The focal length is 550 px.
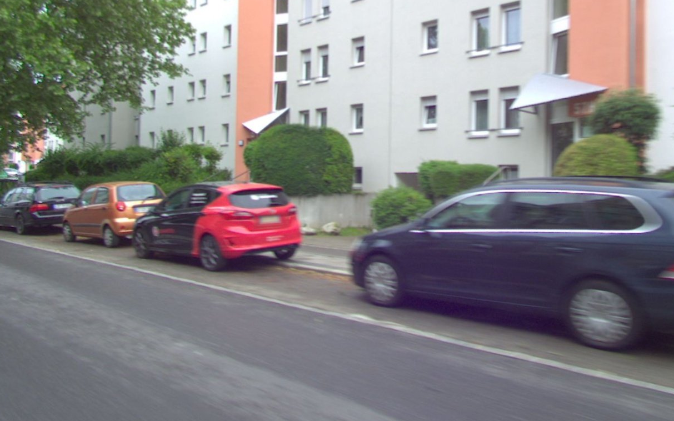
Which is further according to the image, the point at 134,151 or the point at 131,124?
the point at 131,124

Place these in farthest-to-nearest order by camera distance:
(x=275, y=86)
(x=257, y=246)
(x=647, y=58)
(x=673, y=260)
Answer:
(x=275, y=86) > (x=647, y=58) > (x=257, y=246) > (x=673, y=260)

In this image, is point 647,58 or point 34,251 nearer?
point 34,251

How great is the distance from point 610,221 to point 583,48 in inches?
473

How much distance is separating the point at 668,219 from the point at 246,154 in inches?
744

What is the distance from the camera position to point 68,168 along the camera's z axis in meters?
36.0

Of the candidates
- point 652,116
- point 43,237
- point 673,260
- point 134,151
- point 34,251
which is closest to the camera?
point 673,260

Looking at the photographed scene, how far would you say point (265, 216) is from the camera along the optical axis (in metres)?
9.58

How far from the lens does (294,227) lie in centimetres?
996

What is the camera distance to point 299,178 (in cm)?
1923

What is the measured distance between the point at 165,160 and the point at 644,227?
23116mm

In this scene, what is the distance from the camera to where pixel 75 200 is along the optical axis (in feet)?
47.7

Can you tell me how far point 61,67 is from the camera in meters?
20.7

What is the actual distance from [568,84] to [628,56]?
1.71 metres

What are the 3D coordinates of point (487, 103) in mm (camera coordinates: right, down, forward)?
(5179, -3576, 18491)

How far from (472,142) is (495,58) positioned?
278 cm

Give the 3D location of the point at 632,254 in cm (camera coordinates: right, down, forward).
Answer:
(249, 36, 450)

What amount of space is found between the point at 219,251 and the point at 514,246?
18.1 feet

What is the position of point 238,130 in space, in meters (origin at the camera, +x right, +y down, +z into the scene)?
(-4.59, -3.71, 26.51)

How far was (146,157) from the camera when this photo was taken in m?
29.1

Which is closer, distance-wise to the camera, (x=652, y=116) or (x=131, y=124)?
(x=652, y=116)

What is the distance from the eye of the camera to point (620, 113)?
1137 cm

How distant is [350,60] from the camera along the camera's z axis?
22310mm
